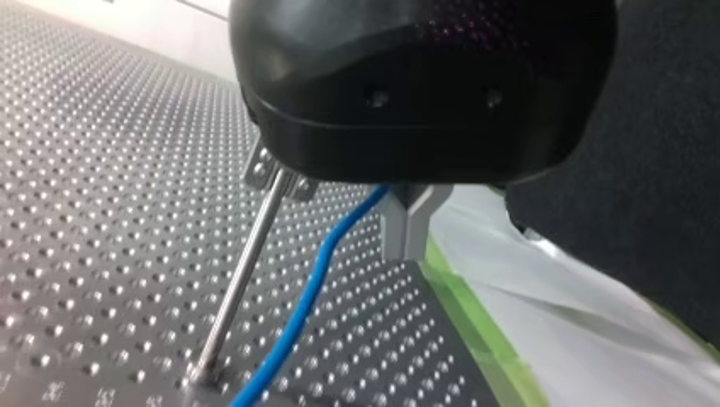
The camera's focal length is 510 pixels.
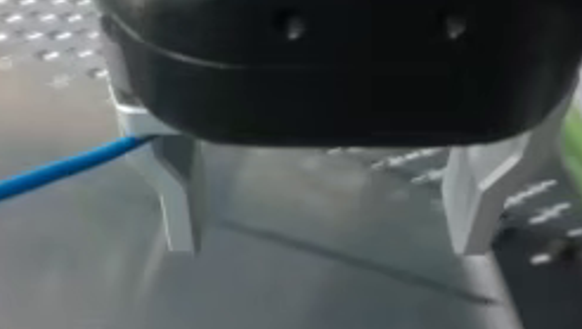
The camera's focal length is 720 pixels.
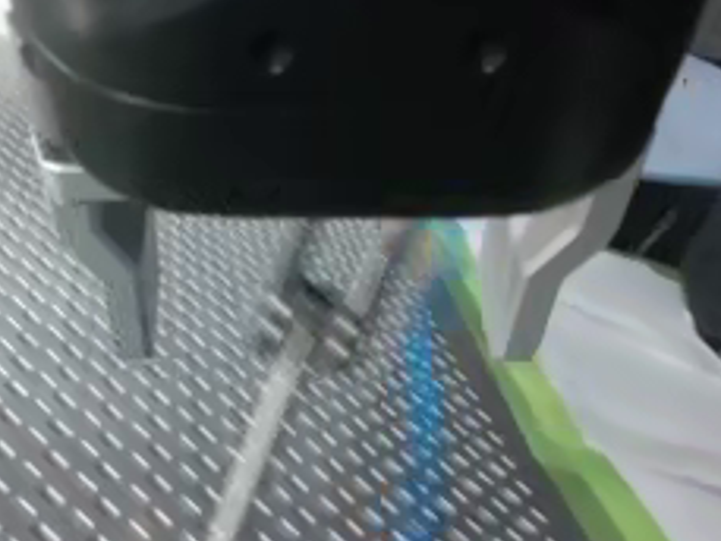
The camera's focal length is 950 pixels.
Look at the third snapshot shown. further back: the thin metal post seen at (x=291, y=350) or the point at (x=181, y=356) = point at (x=181, y=356)
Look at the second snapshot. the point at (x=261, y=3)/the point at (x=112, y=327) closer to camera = point at (x=261, y=3)
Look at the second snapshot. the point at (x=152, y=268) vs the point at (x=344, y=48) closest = point at (x=344, y=48)
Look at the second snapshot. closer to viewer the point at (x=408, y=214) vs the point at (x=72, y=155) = point at (x=72, y=155)
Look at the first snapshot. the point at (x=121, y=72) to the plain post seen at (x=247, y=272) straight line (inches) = 20
